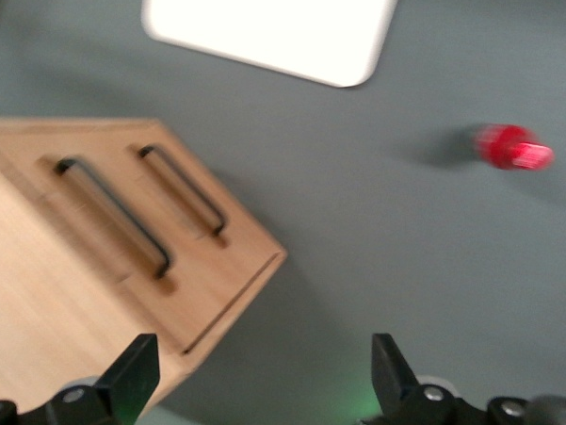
> Looking at this photo, what's the depth of the spot at (230, 184)?
64.9cm
> Camera distance of the spot at (142, 69)?
63.7cm
> How much distance separates the camera from the spot at (131, 166)?
50.5cm
> Depth ordering question: the spot at (441, 187) in front of the spot at (176, 266) relative to the camera?
no
> Could you estimate how far the spot at (149, 138) is from the camera?
59.4cm
> 29cm: is the spot at (440, 173) farther than that from the camera?
yes
